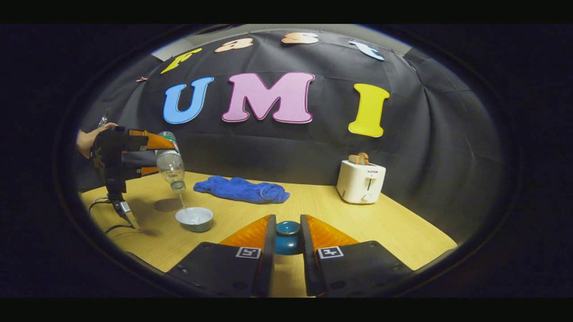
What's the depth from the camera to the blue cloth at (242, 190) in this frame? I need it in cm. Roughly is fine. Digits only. 52
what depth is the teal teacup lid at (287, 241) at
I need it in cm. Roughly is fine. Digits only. 11
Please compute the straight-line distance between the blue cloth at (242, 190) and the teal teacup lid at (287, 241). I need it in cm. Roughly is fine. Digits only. 45
